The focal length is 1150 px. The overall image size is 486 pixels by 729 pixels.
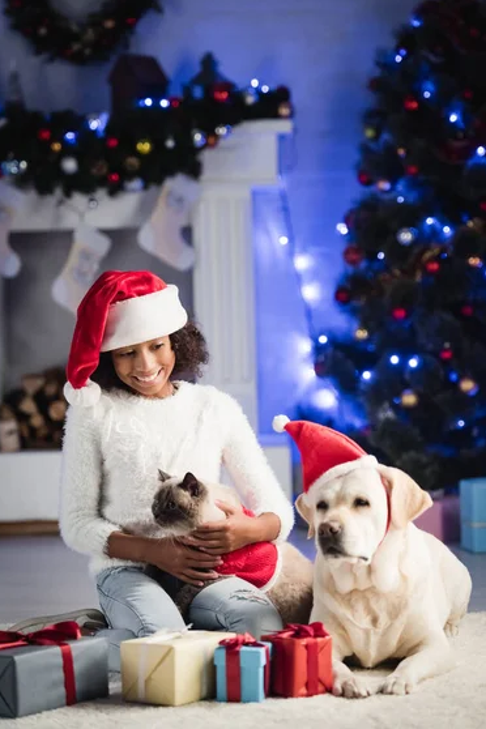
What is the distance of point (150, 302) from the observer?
2.86m

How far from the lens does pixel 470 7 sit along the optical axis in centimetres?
502

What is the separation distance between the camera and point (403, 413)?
5.00m

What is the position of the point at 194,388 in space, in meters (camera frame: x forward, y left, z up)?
(3.03, 0.13, -0.06)

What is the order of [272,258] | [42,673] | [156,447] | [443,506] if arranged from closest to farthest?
[42,673], [156,447], [443,506], [272,258]

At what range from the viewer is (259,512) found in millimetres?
2913

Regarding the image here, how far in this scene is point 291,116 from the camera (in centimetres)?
565

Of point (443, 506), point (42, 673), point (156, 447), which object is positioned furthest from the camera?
point (443, 506)

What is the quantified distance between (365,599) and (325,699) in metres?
0.27

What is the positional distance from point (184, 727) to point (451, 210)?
3.35 meters

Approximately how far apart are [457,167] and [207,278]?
1.33 meters

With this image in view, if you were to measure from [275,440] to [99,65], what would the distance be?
6.96ft

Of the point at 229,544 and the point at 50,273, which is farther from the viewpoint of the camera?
the point at 50,273

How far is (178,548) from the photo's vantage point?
2708 millimetres

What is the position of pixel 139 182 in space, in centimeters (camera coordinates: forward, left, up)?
(548, 49, 87)

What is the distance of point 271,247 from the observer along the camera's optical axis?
589 cm

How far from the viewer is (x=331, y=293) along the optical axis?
5867 millimetres

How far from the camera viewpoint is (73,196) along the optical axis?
556cm

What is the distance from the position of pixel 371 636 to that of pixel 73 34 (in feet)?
13.3

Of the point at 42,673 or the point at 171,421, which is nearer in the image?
the point at 42,673

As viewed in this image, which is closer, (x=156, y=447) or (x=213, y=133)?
(x=156, y=447)

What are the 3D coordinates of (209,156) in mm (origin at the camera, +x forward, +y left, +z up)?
(5551, 161, 1004)

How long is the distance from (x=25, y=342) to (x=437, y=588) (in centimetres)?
366
